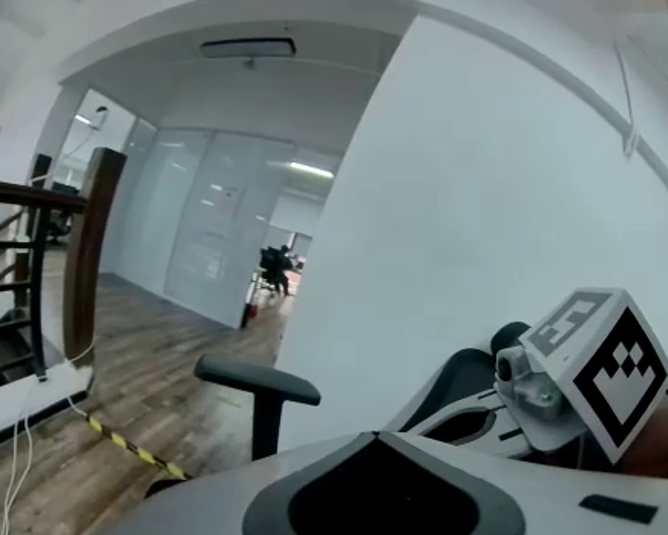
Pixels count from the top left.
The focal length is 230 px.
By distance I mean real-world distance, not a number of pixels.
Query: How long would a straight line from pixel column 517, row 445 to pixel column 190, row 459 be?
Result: ~137.1 cm
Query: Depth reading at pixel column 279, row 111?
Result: ~259.3 cm
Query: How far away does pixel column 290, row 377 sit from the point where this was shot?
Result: ~46.6 cm
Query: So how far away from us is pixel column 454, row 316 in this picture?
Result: ~58.5 cm
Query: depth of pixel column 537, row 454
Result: ~6.5 cm
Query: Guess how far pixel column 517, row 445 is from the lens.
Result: ~7.7 cm
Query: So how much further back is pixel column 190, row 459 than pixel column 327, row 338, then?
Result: ~18.2 cm
